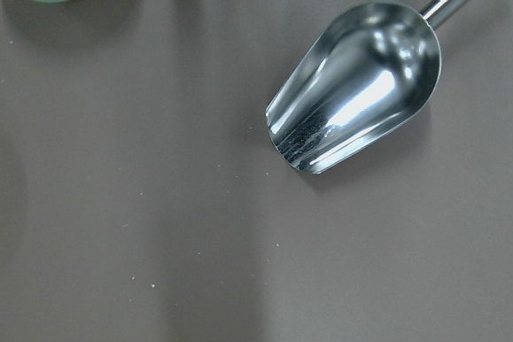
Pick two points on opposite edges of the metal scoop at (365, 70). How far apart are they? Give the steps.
Physical span ≈ 9.4 cm
Endpoints: (322, 34), (415, 113)
Apparent span = √((415 - 322)² + (113 - 34)²) = 122 px
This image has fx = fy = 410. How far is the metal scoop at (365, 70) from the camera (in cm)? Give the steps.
Distance = focal length × physical span / apparent span = 410 × 9.4 / 122 = 31.6 cm
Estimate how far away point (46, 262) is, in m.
0.375
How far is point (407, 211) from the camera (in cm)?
34.7
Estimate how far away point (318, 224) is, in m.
0.353
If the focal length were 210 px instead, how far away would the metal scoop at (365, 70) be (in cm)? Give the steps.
Distance = focal length × physical span / apparent span = 210 × 9.4 / 122 = 16.2 cm
